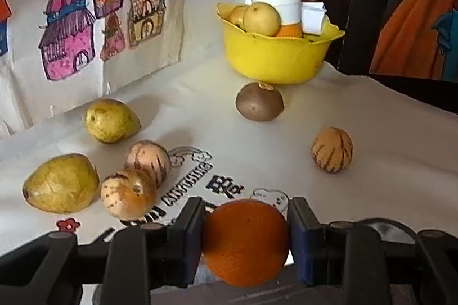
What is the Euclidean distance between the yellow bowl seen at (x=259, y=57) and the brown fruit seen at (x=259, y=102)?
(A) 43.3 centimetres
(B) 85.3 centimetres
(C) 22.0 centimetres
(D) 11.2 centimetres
(D) 11.2 centimetres
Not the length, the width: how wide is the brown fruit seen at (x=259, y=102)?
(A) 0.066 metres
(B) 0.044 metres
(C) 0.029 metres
(A) 0.066 metres
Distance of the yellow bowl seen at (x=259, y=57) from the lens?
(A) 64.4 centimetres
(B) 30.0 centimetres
(A) 64.4 centimetres
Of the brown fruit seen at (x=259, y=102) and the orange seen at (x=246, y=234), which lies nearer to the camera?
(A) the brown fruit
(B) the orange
(B) the orange
